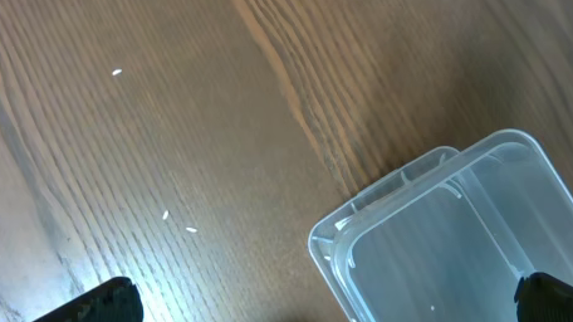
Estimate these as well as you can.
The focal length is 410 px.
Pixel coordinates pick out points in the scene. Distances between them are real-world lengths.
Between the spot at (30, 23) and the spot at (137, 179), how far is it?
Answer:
0.143m
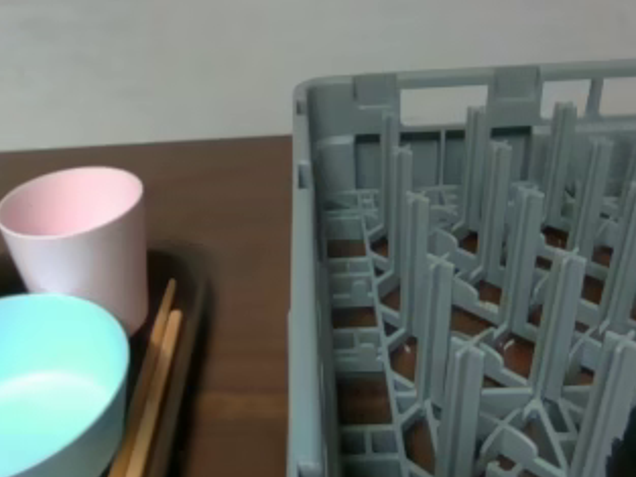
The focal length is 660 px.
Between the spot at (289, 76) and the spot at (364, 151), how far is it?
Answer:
0.156m
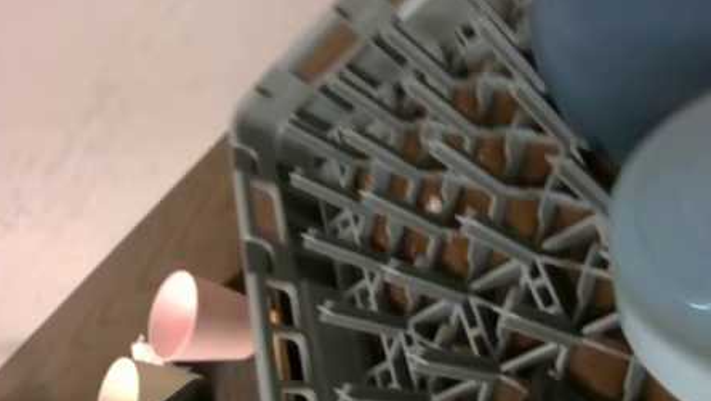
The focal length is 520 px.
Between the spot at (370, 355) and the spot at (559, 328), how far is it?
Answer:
0.149m
